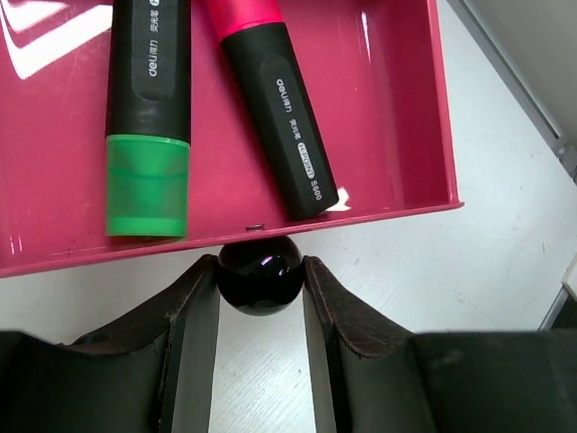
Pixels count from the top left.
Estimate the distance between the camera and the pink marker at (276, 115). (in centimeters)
14.8 cm
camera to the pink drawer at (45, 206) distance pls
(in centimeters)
13.1 cm
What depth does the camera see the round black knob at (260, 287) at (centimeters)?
12.8 cm
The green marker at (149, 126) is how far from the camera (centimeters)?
12.1 cm
